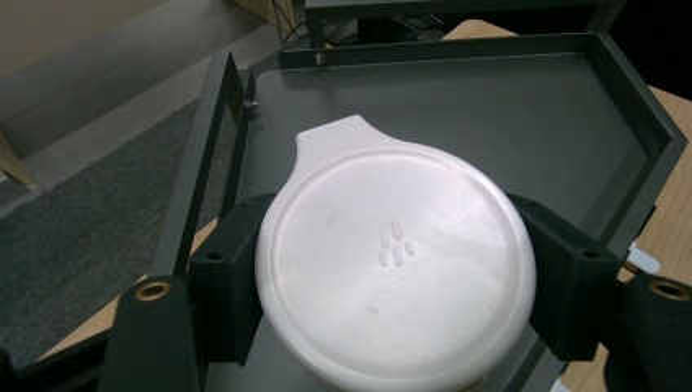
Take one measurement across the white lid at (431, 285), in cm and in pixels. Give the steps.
Actual size ≈ 6.4 cm
Opposite edges: (266, 217), (525, 324)
Apparent size = √((525 - 266)² + (324 - 217)²) = 280 px
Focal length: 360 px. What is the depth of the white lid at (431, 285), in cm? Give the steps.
Depth = focal length × actual size / apparent size = 360 × 6.4 / 280 = 8.2 cm
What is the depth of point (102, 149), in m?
1.402
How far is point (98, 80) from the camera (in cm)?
165.4
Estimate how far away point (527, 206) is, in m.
0.098
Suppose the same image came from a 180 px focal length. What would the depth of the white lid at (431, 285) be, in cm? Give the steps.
Depth = focal length × actual size / apparent size = 180 × 6.4 / 280 = 4.1 cm
